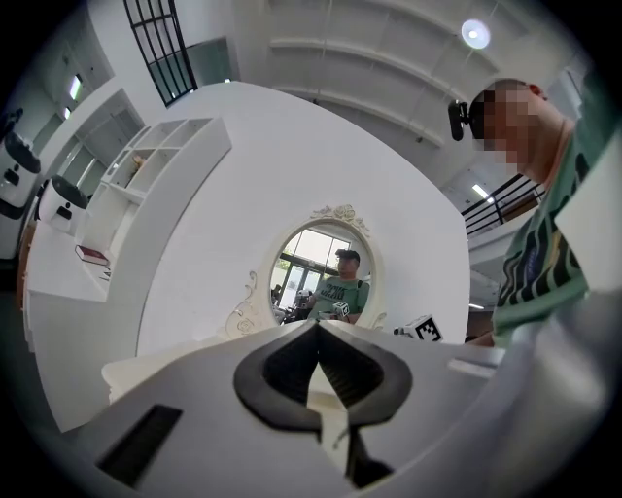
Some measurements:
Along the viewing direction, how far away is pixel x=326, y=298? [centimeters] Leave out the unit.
64.0
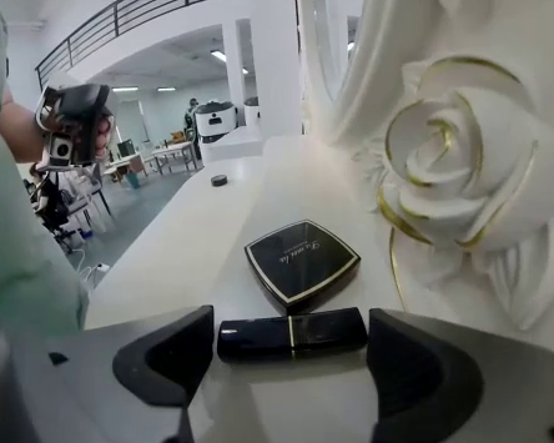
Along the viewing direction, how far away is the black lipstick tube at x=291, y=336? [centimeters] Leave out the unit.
9.3
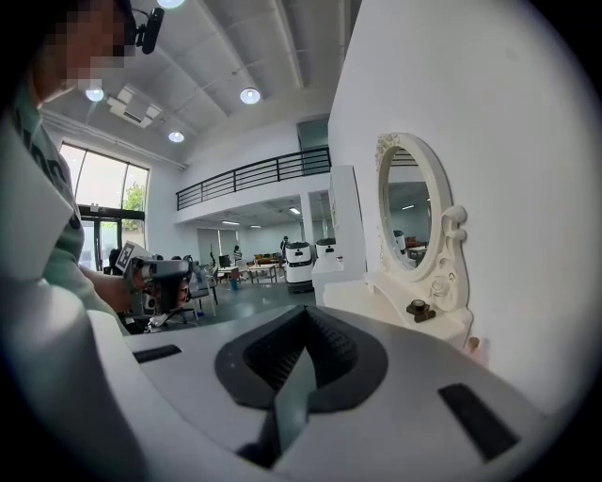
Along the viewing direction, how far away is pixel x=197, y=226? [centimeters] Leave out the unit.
500.7
